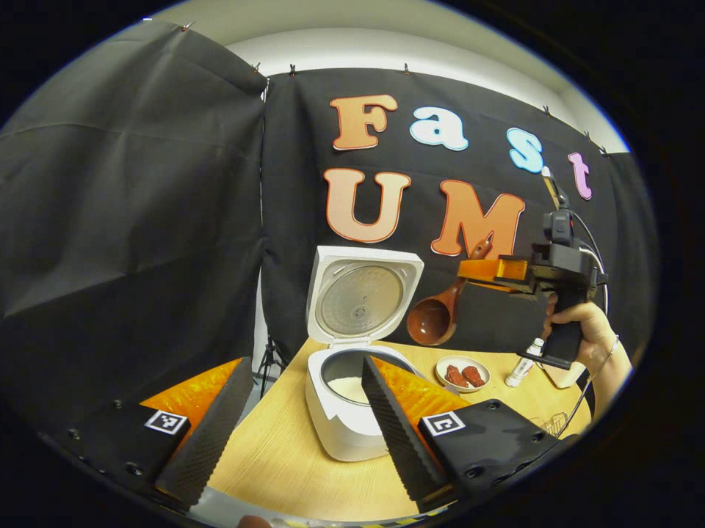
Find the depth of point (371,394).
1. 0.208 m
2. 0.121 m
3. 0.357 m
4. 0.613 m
2
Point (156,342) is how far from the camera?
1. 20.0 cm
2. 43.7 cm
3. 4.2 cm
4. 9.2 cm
2
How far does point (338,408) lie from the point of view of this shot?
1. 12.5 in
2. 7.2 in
1
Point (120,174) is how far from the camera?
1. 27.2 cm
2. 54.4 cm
1
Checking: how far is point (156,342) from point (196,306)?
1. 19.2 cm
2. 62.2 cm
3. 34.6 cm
1
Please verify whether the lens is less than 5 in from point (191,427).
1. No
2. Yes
2
